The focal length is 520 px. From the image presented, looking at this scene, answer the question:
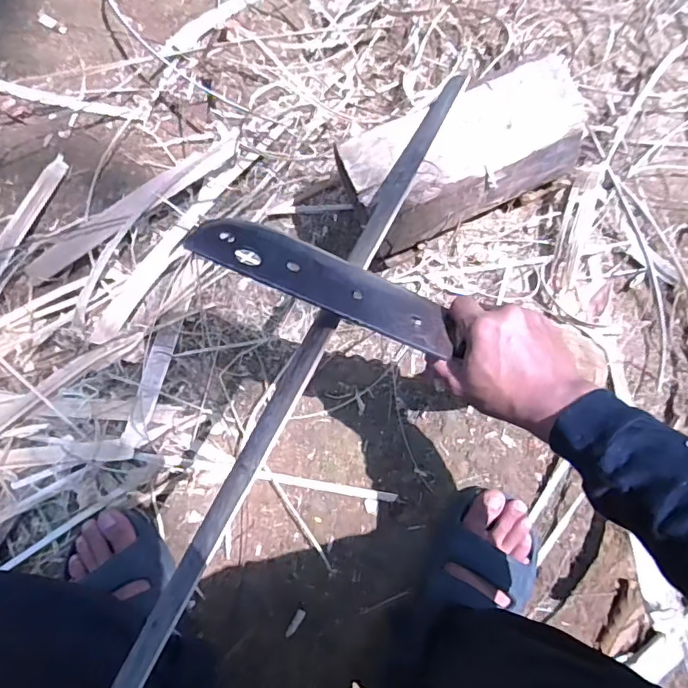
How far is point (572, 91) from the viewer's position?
564mm

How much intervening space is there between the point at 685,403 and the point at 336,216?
1.654 feet

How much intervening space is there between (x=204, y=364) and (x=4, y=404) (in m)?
0.235

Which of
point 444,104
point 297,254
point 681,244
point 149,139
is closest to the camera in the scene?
point 297,254

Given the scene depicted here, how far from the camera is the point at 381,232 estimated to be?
1.529 feet

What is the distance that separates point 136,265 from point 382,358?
32.4 centimetres

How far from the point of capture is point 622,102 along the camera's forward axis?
27.52 inches

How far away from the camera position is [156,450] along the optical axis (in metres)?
0.629

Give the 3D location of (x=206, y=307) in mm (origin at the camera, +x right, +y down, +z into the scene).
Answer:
(-177, -46, 677)

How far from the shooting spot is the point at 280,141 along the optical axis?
69.9 cm

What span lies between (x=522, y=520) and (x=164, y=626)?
394mm

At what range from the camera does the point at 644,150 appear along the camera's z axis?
0.693 meters

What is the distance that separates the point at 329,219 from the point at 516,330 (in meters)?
0.379

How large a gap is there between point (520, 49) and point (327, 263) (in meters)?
0.489

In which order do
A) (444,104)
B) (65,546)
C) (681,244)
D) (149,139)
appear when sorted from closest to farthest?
(444,104) < (65,546) < (681,244) < (149,139)

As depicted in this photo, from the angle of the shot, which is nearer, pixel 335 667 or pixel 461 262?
pixel 335 667

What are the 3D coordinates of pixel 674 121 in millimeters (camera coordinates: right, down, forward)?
(450, -302, 700)

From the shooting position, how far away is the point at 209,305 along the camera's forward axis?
0.678 metres

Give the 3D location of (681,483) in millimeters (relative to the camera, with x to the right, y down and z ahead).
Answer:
(200, 83, 294)

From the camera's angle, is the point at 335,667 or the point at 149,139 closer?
the point at 335,667

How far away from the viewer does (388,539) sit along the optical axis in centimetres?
60.3

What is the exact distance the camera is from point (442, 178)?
21.95 inches

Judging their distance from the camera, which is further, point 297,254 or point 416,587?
point 416,587
